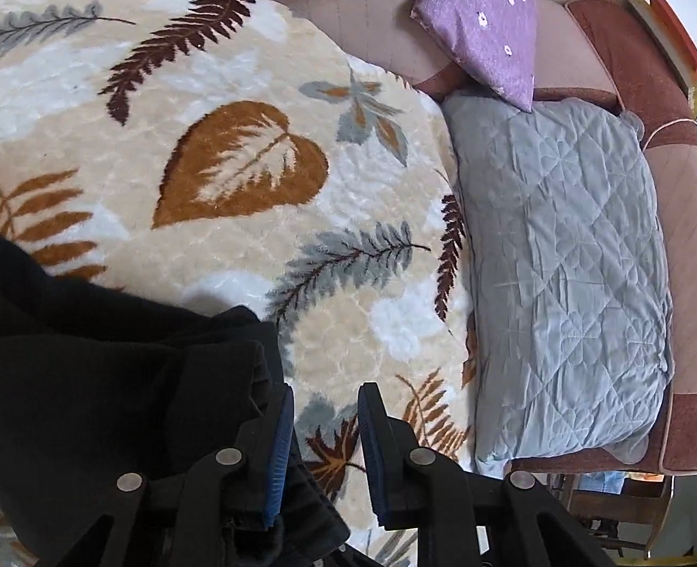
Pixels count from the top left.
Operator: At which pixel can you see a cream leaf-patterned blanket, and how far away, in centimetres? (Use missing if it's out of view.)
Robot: 178,114, 20.0 cm
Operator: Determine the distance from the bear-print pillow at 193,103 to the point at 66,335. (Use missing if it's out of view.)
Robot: missing
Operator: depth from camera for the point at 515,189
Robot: 41.2 cm
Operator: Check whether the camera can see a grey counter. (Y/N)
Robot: N
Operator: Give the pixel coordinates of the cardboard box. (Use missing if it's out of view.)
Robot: missing
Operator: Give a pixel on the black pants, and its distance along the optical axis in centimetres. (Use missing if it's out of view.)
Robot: 71,358, 12.0 cm
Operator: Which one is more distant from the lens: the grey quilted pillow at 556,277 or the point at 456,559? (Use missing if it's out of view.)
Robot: The grey quilted pillow at 556,277
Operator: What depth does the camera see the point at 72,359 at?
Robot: 12.0 cm
